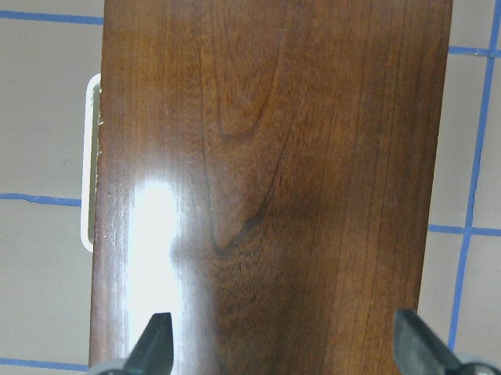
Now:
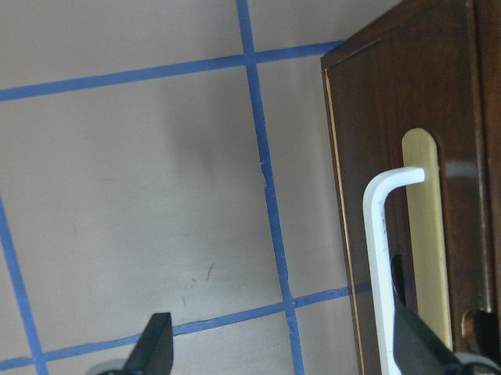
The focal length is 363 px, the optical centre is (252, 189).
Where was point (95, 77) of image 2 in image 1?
[23, 13]
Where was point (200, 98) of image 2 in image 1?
[86, 42]
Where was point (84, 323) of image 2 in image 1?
out of view
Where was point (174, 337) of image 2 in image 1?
[30, 204]
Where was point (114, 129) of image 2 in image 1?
[26, 49]
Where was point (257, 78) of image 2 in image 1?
hidden
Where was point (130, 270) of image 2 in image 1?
[12, 147]
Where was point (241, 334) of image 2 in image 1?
[77, 216]
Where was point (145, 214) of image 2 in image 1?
[32, 111]
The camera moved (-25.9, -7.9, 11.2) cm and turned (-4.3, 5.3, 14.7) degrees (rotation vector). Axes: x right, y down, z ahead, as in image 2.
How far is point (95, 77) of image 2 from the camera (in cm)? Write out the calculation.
Same point in image 1: (23, 13)
Lens distortion: small
Corrected for the turn = (23, 13) rotated by (4.3, -5.3, -14.7) degrees = (-83, 41)
Parallax in x = -83 - 95 = -178 px
Pixels from centre = -83 - 252 = -335 px
Depth = (focal length · move right - pixels from centre · move ahead) / parallax = (363 · (-25.9) - (-335) · 11.2) / (-178) = (-9401.7 - (-3752)) / (-178) = -5649.7 / (-178) = 31.7 cm
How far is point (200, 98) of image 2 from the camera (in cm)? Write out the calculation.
Same point in image 1: (86, 42)
Lens distortion: small
Corrected for the turn = (86, 42) rotated by (4.3, -5.3, -14.7) degrees = (-1, 57)
Parallax in x = -1 - 200 = -201 px
Pixels from centre = -1 - 252 = -253 px
Depth = (focal length · move right - pixels from centre · move ahead) / parallax = (363 · (-25.9) - (-253) · 11.2) / (-201) = (-9401.7 - (-2833.6)) / (-201) = -6568.1 / (-201) = 32.7 cm
